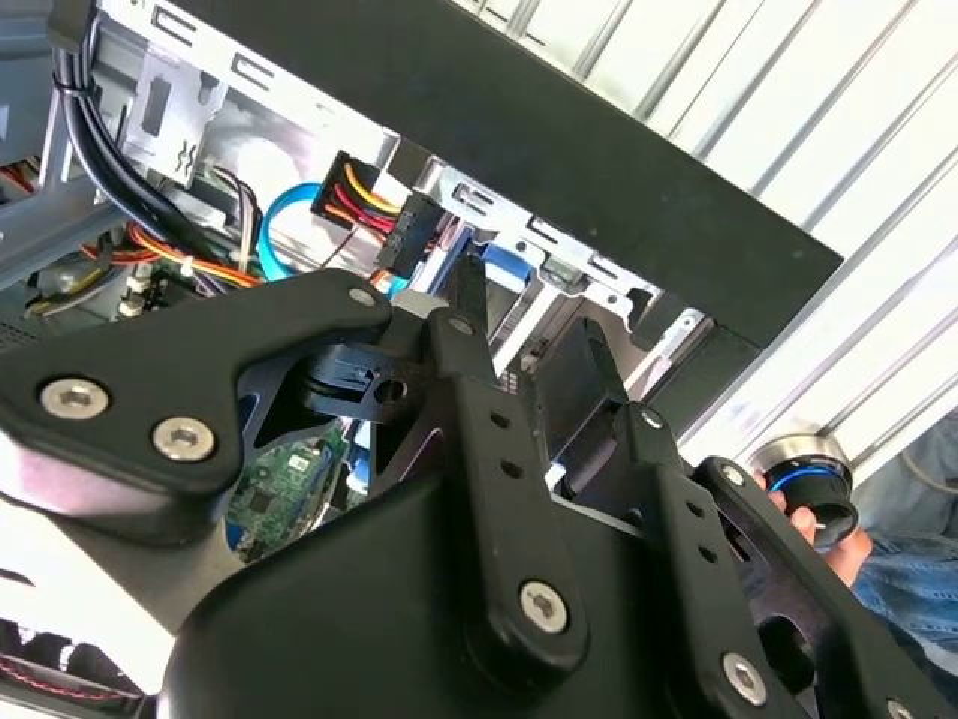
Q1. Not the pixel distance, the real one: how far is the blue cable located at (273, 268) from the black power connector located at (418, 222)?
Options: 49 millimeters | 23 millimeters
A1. 49 millimeters

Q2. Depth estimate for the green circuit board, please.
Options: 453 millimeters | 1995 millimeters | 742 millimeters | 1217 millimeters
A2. 453 millimeters

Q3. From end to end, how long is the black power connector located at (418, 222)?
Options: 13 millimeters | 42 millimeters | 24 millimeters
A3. 24 millimeters

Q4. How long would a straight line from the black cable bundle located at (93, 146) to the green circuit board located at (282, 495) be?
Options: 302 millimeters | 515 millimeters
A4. 302 millimeters

